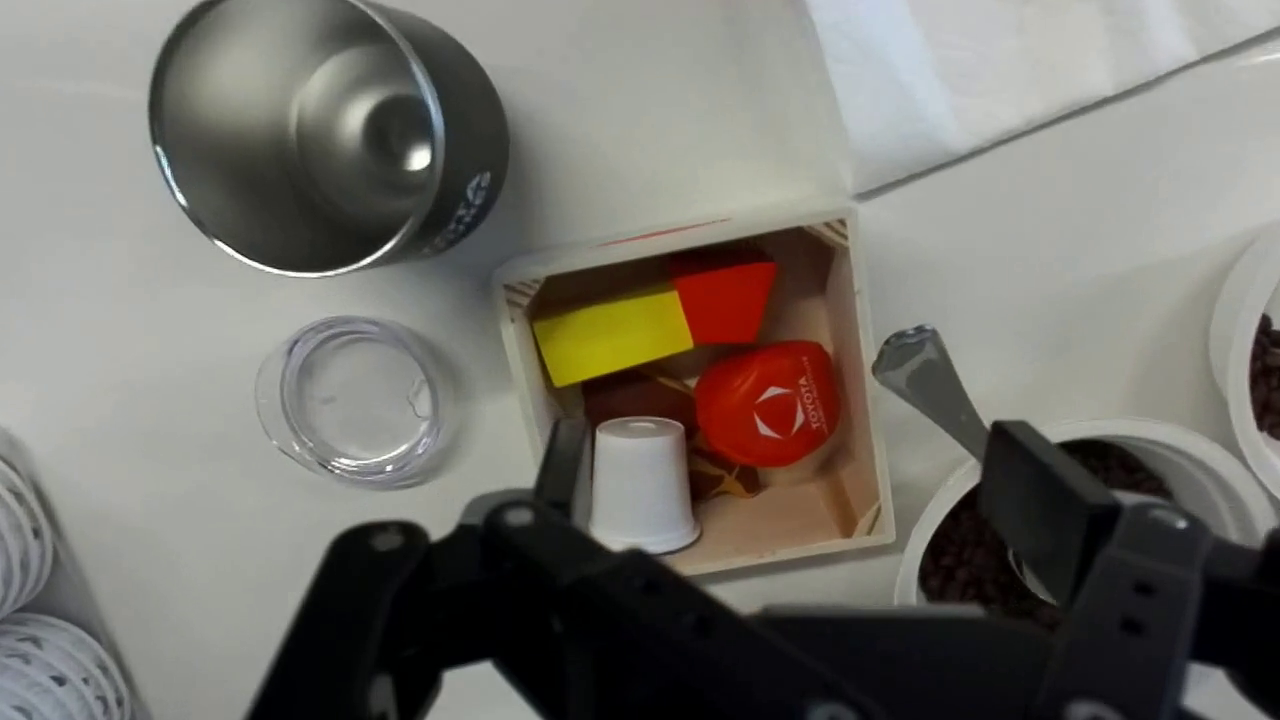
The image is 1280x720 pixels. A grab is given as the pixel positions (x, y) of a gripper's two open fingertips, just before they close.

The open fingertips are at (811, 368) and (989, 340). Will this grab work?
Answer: Yes

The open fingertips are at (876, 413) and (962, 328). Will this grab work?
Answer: Yes

